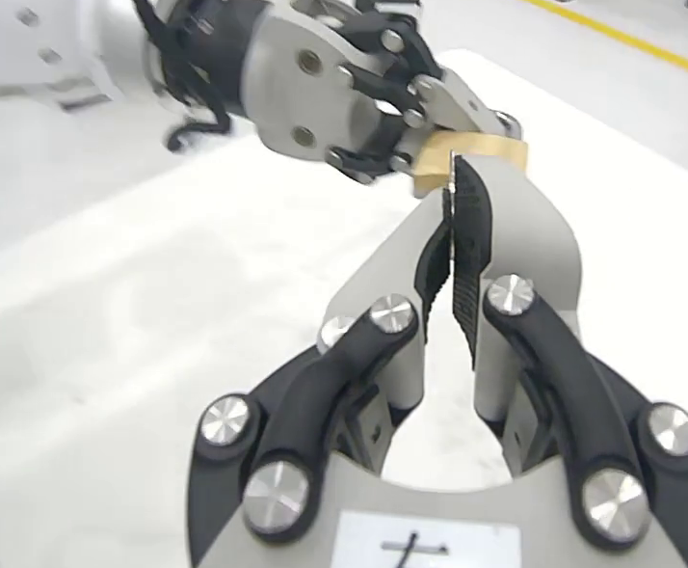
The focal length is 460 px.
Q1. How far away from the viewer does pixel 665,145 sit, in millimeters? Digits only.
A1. 1314

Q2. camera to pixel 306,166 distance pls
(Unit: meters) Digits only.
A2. 0.476

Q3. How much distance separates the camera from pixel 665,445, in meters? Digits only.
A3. 0.064

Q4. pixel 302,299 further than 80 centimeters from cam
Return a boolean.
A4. False

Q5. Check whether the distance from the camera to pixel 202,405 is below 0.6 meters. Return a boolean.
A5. True

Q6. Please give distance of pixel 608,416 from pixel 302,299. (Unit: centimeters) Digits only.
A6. 32.7

